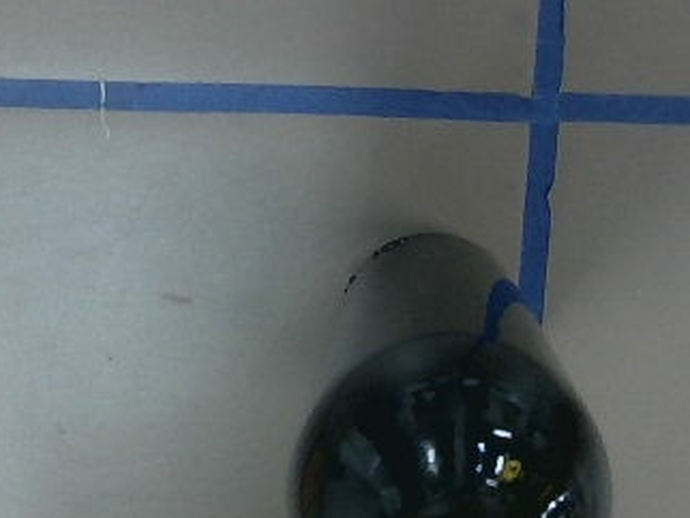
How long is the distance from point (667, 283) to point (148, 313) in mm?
190

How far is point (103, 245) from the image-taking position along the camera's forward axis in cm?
36.3

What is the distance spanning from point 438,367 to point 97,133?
7.71 inches

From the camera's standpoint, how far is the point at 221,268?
36.3 centimetres

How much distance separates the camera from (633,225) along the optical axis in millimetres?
351

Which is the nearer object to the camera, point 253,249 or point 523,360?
point 523,360

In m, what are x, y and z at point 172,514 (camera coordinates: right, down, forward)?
(-0.067, 0.100, 0.385)

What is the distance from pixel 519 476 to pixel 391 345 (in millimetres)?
45

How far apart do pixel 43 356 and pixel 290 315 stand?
0.307 ft

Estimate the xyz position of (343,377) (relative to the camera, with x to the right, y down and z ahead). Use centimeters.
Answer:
(0.0, 2.6, 21.9)

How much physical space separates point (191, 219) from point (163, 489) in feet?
0.351

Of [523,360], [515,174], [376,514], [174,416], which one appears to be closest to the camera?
[376,514]

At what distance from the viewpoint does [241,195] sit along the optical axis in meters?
0.357

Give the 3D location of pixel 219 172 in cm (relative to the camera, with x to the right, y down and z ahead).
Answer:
(-4.4, -3.1, 35.5)

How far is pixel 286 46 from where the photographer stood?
34.5cm

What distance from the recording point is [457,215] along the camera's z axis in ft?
1.161

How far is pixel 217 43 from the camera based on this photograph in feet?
1.135

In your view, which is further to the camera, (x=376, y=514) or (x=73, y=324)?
(x=73, y=324)

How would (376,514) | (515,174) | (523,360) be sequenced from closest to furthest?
(376,514)
(523,360)
(515,174)

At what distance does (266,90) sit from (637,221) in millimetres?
139

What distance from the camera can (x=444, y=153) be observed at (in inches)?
13.76

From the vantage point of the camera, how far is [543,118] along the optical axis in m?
0.345
